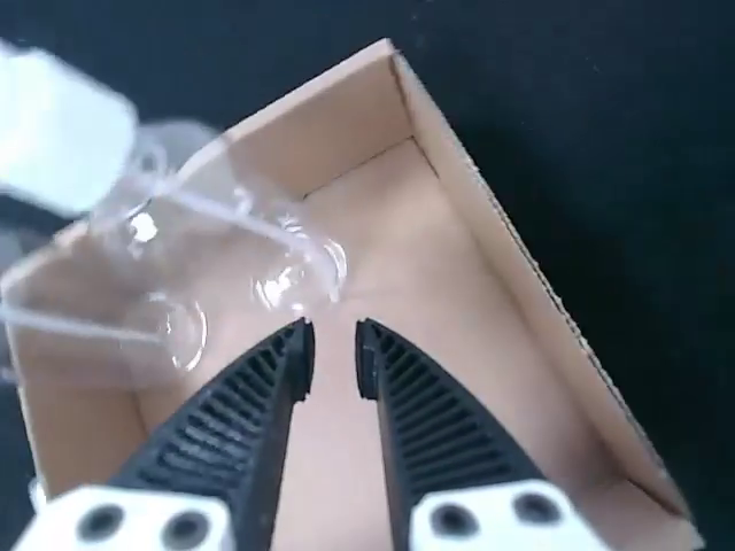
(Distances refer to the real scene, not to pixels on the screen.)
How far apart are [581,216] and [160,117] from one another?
183 mm

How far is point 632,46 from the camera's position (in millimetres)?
188

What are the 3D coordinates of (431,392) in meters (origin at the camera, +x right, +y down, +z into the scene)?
(0.014, 0.025, 0.104)

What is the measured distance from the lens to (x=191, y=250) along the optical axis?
20.9 cm

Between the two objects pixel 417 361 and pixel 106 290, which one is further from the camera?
pixel 106 290

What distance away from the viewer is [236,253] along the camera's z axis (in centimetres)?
20.9

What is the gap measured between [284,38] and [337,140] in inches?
2.83

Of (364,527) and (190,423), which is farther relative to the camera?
(364,527)

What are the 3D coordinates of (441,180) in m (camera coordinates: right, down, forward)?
(0.031, -0.033, 0.196)

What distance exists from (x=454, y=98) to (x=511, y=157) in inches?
1.33

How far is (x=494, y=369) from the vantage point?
0.175 meters

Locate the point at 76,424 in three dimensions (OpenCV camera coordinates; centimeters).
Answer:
(-9.3, 5.2, 17.2)

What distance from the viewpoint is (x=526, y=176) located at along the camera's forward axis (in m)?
0.190

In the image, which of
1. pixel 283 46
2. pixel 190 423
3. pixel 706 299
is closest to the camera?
pixel 190 423

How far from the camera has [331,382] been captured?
0.615 feet

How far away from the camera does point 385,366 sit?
4.41 inches

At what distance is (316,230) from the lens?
0.675ft

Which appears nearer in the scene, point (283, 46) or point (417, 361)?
point (417, 361)

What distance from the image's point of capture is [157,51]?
0.244m

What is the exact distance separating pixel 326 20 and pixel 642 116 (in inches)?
5.20

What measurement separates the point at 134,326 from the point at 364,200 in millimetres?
104

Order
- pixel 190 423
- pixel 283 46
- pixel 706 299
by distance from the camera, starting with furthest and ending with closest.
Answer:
pixel 283 46 > pixel 706 299 > pixel 190 423

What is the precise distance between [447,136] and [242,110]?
112mm
